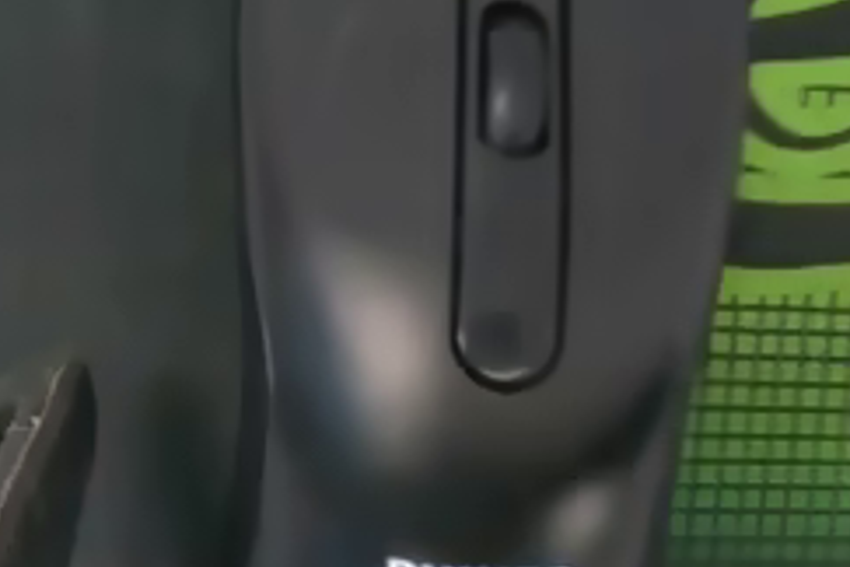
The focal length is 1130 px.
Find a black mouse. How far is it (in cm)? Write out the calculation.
Location: (491, 33)
Edges: (253, 323), (704, 323)
Apparent size = 704 - 253 = 451 px
Real size: about 4.9 cm
Depth = focal length * real size / apparent size = 1130 * 4.9 / 451 = 12.3 cm
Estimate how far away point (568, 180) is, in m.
0.119
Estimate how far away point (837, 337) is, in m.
0.157
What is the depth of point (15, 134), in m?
0.140
